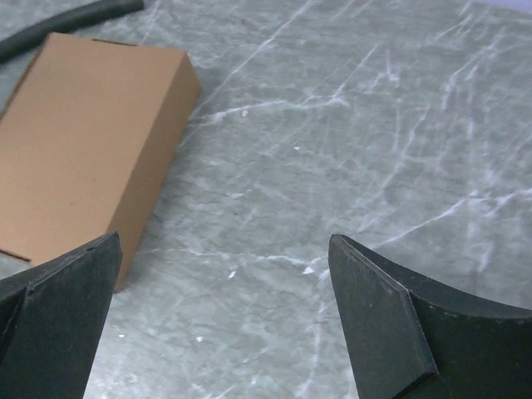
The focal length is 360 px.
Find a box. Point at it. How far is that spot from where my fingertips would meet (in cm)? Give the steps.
Where the fingertips would meet: at (224, 243), depth ≈ 14.9 cm
Box: at (59, 186), depth ≈ 35.4 cm
Forward = object depth − fingertip depth = 35.4 − 14.9 = 20.5 cm
Right of the fingertips ≈ -17.1 cm
Down from the fingertips ≈ -3.0 cm
Straight-line distance = √(forward² + right² + down²) = √(20.5² + (-17.1)² + (-3.0)²) = 26.9 cm
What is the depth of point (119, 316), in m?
0.36
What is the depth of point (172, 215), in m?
0.39
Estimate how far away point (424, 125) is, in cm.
38.5
